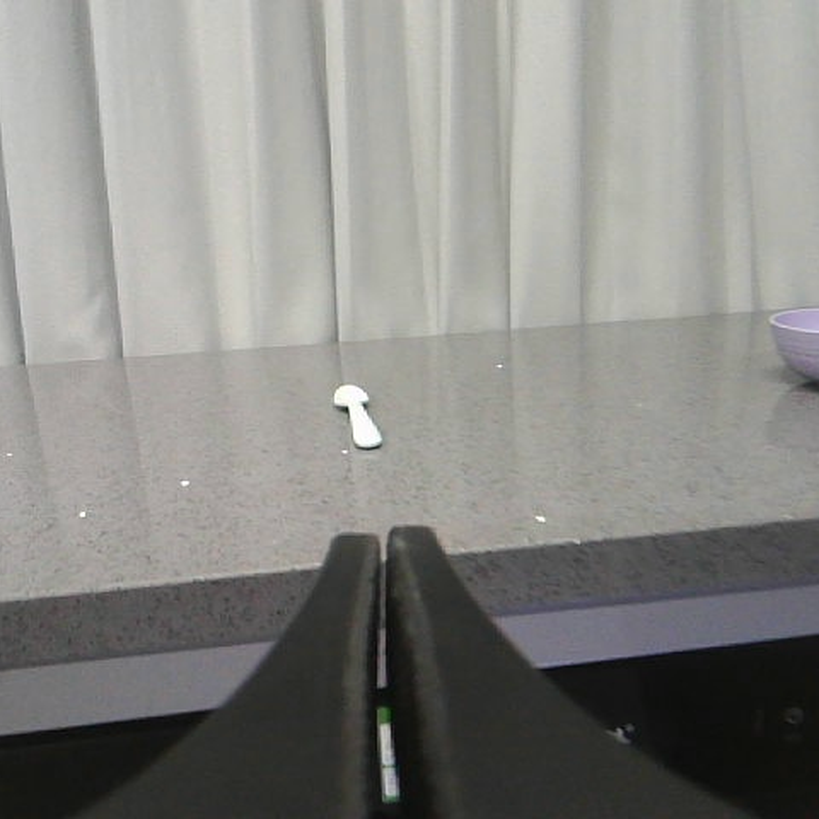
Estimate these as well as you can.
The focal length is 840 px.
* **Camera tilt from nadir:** 74°
